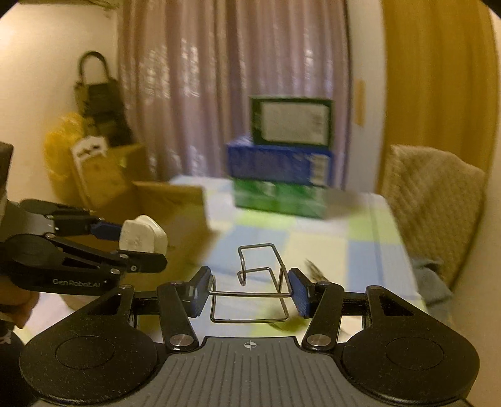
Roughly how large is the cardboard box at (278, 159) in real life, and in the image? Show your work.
Real size: about 27.5 cm
Edges: (227, 155), (333, 165)
Size in the image = sqrt((333 - 227)^2 + (165 - 155)^2) = 106 px
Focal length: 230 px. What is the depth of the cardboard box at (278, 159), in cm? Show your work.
Distance from the camera = focal length * real size / size in the image = 230 * 27.5 / 106 = 59.7 cm
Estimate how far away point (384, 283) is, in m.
0.399
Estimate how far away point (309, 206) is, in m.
0.606
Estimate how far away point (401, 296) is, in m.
0.362
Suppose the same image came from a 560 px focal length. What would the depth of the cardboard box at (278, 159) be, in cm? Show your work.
Distance from the camera = focal length * real size / size in the image = 560 * 27.5 / 106 = 145.3 cm
